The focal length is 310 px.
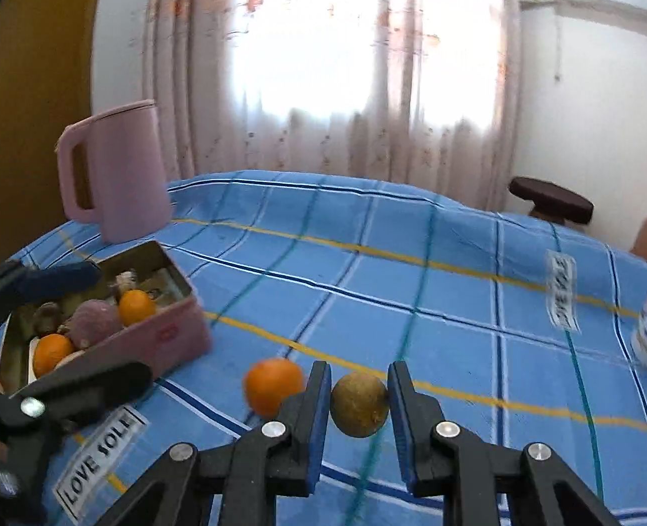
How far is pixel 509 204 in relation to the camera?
79.32 inches

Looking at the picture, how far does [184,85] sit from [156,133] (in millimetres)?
618

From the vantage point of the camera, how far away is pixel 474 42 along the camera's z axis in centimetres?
138.3

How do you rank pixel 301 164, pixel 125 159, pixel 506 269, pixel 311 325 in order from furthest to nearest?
pixel 301 164, pixel 125 159, pixel 506 269, pixel 311 325

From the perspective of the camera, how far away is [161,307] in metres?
0.267

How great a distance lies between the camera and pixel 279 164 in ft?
3.908

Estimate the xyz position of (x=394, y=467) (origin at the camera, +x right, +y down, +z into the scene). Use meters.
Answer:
(0.036, 0.110, 0.135)

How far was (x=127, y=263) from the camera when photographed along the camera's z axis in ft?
0.933

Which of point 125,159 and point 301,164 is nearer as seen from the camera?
point 125,159

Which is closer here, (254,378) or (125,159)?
(254,378)

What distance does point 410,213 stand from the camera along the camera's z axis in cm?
33.9

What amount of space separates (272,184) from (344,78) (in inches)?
40.00

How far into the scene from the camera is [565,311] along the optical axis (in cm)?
23.8

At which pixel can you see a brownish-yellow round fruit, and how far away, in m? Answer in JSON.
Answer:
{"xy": [359, 406], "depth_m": 0.111}

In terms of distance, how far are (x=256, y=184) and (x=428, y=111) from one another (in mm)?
1380

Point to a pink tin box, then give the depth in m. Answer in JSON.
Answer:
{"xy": [163, 334], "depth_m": 0.191}

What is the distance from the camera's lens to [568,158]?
1.616 meters

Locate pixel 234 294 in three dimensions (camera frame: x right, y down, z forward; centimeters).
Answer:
(-8.6, 2.9, 28.5)

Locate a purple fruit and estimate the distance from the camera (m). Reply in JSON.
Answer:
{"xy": [95, 322], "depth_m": 0.185}

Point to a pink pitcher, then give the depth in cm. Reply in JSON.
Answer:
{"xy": [118, 171], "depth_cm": 37.9}

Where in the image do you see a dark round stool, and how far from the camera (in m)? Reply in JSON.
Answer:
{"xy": [550, 199], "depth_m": 1.440}

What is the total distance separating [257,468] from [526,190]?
6.600 ft
